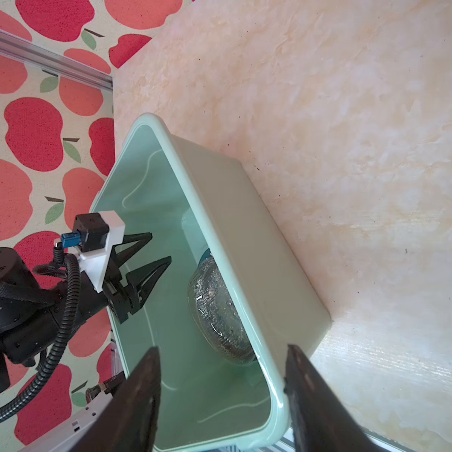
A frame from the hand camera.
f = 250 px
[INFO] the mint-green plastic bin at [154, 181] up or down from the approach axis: down
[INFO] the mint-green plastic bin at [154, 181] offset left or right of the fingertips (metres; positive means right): -0.11
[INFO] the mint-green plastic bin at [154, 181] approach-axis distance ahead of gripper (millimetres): 348
